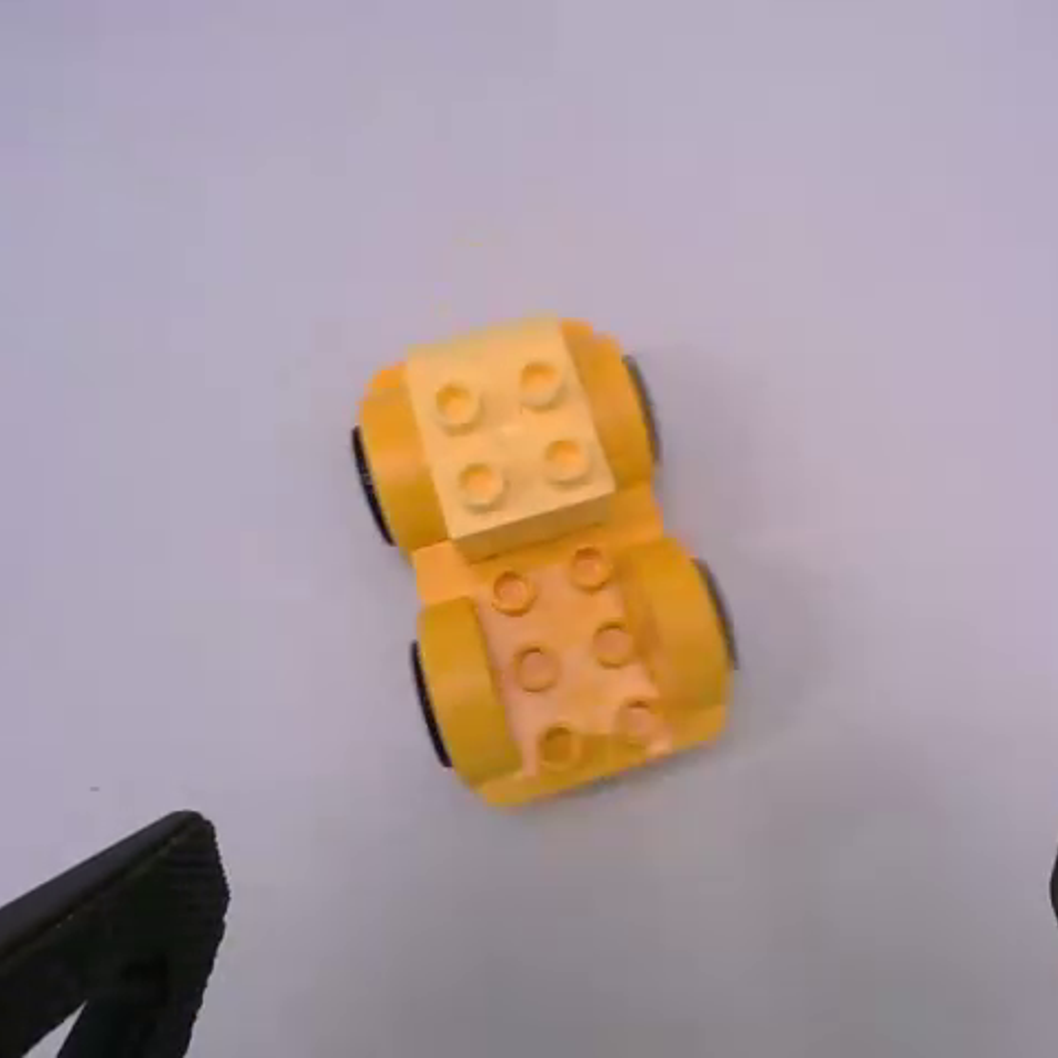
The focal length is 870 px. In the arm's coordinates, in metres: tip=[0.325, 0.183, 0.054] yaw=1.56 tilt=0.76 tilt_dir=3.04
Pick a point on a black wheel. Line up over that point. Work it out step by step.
Black wheel: at (419, 684)
Spot straight below the gripper: (601, 833)
Error right in the image ≈ -0.035 m
Error up in the image ≈ 0.028 m
Image right, in the arm's axes = (cos(yaw), sin(yaw)) = (cos(1.56), sin(1.56)) = (0.011, 1.000)
Image up, in the arm's axes = (-sin(yaw), cos(yaw)) = (-1.000, 0.011)
Move = error right × image right + error up × image up = -0.035 × (0.011, 1.000) + 0.028 × (-1.000, 0.011) = (-0.028, -0.035) m
Target = tip + move = (0.325, 0.183) + (-0.028, -0.035) = (0.297, 0.148) m
Distance to move = √((-0.028)² + (-0.035)²) = 0.045 m
Already lined up (within 0.02 m)? 0.045 ≥ 0.02, so no
